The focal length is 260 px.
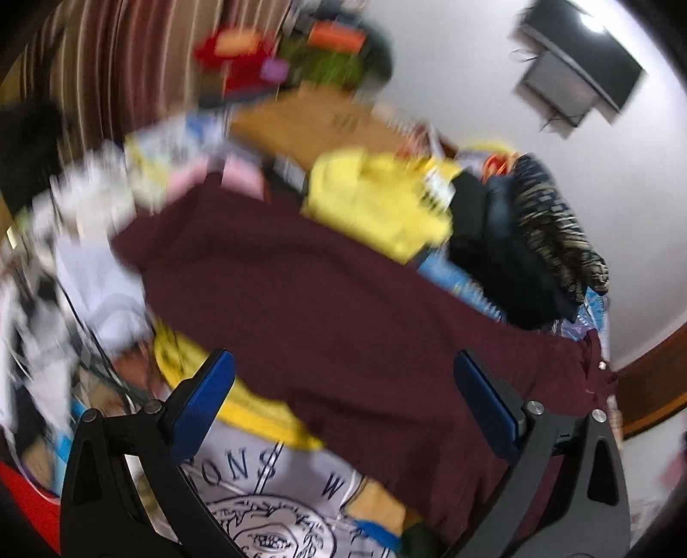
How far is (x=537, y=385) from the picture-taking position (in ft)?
0.80

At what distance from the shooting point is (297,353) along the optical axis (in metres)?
0.20

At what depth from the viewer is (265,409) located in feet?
0.59

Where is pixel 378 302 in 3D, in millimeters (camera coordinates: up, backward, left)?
(-24, -241, -31)

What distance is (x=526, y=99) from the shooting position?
91.7 cm

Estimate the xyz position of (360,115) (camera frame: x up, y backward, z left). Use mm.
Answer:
(473, -666, -48)

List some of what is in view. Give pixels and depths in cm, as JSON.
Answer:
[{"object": "printed white T-shirt", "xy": [266, 485], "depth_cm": 14.5}, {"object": "yellow garment", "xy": [378, 206], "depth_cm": 32.9}]

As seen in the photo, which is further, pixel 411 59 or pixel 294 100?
pixel 411 59

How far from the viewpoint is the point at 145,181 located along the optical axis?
0.35 meters

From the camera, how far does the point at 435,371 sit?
225 millimetres

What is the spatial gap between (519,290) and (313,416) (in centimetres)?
33.1

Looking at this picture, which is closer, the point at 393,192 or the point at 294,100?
the point at 393,192

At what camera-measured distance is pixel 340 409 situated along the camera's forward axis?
188 mm

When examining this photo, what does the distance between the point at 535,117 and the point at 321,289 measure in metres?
1.55

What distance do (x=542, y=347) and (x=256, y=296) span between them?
378 millimetres

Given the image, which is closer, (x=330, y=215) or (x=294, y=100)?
(x=330, y=215)

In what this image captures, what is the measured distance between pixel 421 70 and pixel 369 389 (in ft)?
5.38

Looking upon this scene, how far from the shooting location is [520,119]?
39.74 inches
